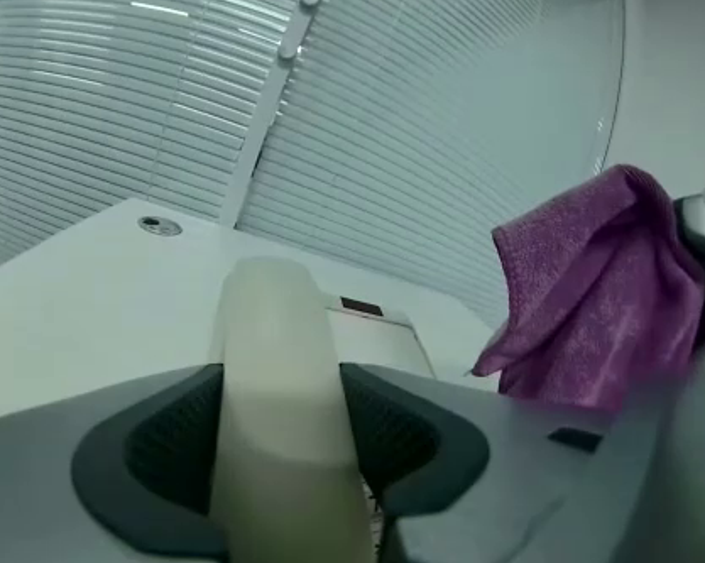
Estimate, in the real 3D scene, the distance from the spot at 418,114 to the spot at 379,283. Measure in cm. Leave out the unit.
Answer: 36.4
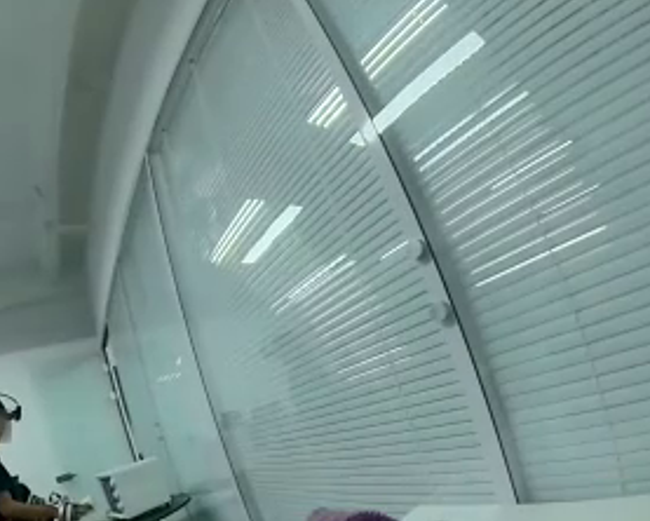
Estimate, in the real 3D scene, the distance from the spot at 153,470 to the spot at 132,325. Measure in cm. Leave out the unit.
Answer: 111.3
